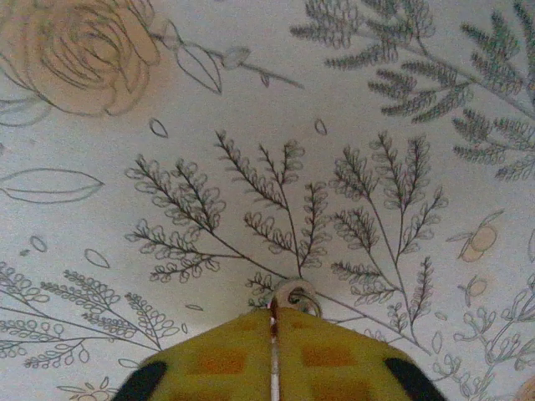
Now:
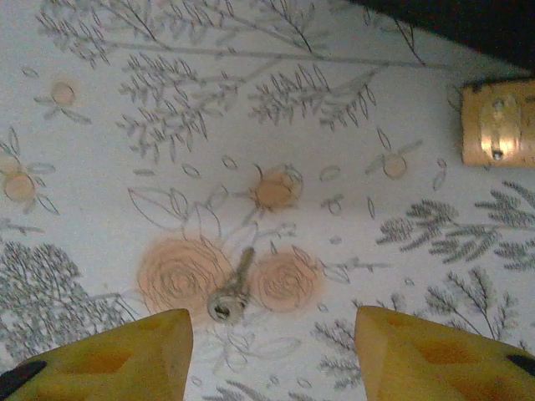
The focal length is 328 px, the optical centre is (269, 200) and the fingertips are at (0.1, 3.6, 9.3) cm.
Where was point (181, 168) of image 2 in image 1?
out of view
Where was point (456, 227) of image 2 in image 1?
[423, 54]
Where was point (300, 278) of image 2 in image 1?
[124, 49]
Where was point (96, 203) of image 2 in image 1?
out of view
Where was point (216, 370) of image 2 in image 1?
out of view
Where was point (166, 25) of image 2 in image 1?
out of view
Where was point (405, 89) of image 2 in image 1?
out of view
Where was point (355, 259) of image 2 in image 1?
[244, 50]
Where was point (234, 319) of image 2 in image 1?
out of view
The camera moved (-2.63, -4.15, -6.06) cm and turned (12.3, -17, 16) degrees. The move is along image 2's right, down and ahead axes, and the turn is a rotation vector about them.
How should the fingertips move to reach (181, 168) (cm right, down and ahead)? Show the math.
Match in image 1: out of view, so can't triangulate
Depth by eye ≈ 13.0 cm
Right of the camera = (x − centre x) × depth / focal length = (181 − 269) × 13.0 / 328 = -3.5 cm
Down from the camera = (y − centre y) × depth / focal length = (168 − 200) × 13.0 / 328 = -1.3 cm
From the fingertips = (right, down, depth) − fingertips = (-3.5, -1.3, 13.0) − (0.1, 3.6, 9.3) = (-3.6, -4.9, 3.7) cm
Would the fingertips close on that exact spot? no
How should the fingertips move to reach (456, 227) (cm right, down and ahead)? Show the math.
Match in image 1: (423, 54)
Lens distortion: small
Corrected for the turn = (423, 54) rotated by (-12.3, 17, -16) degrees = (497, 61)
Disparity in y = 61 − 227 = -166 px
Pixels from centre = 61 − 200 = -139 px
Depth = (focal length × move down − pixels from centre × move ahead) / disparity = (328 × (-4.15) − (-139) × (-6.06)) / (-166) = (-1361.2 − 842.34) / (-166) = -2203.54 / (-166) = 13.3 cm
Right of the camera = (x − centre x) × depth / focal length = (456 − 269) × 13.3 / 328 = 7.6 cm
Down from the camera = (y − centre y) × depth / focal length = (227 − 200) × 13.3 / 328 = 1.1 cm
From the fingertips = (right, down, depth) − fingertips = (7.6, 1.1, 13.3) − (0.1, 3.6, 9.3) = (7.5, -2.5, 4.0) cm
Would the fingertips close on that exact spot? no
